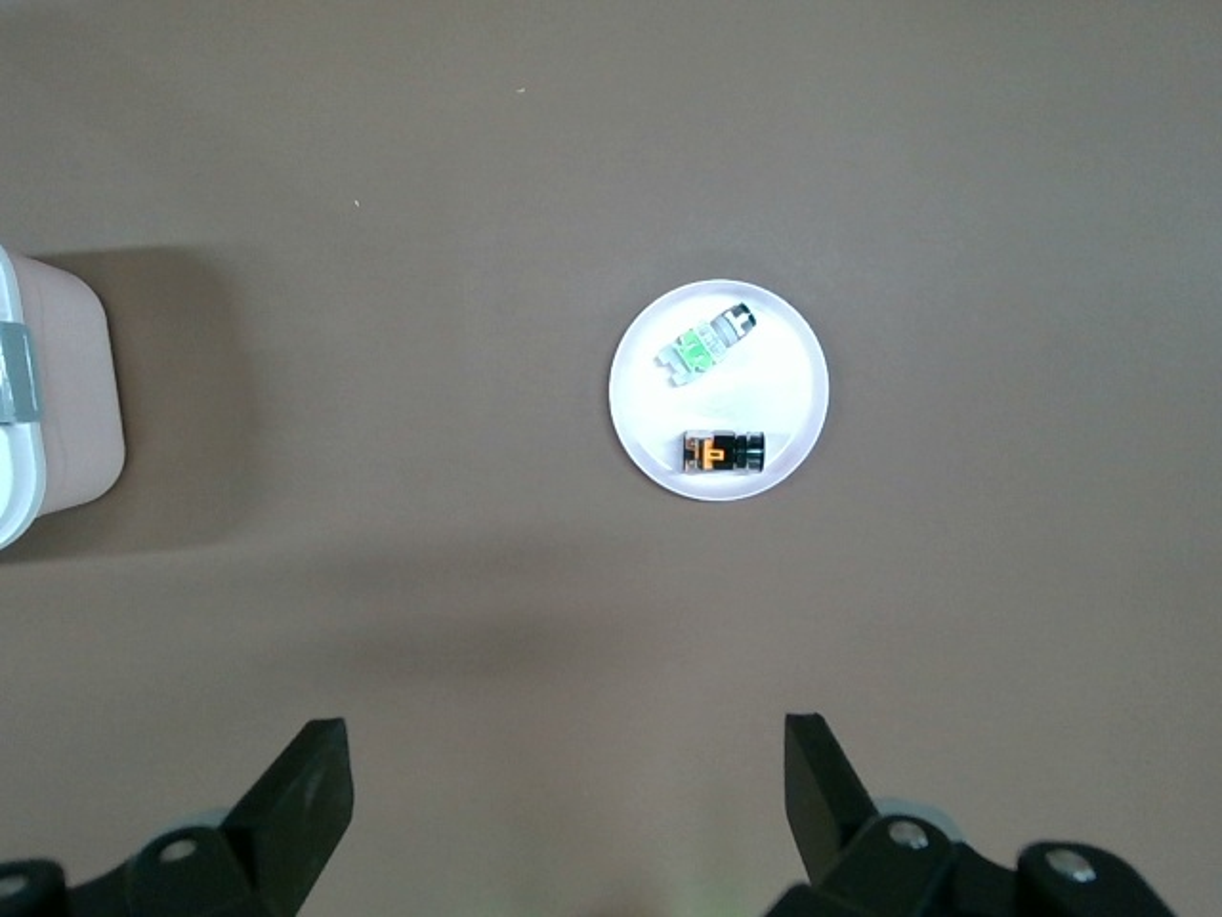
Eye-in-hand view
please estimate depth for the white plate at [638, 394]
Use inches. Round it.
25 in

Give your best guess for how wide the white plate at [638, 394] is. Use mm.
187 mm

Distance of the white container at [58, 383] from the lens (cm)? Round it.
53 cm

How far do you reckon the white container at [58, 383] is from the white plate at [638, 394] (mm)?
435 mm

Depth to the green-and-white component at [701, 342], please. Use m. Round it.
0.60 m

